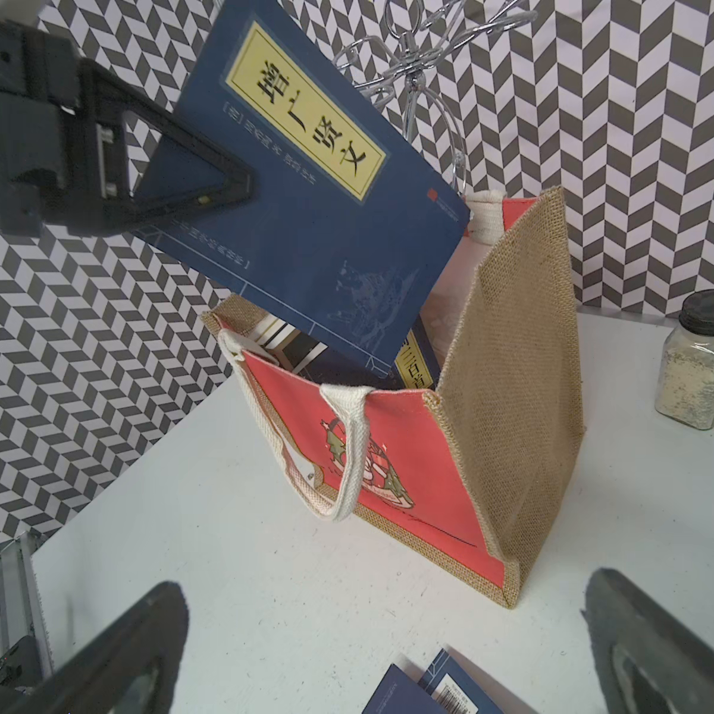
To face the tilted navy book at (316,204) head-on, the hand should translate 25 millimeters left and 64 millimeters up.
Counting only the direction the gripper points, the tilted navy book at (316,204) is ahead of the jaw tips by 200 millimeters.
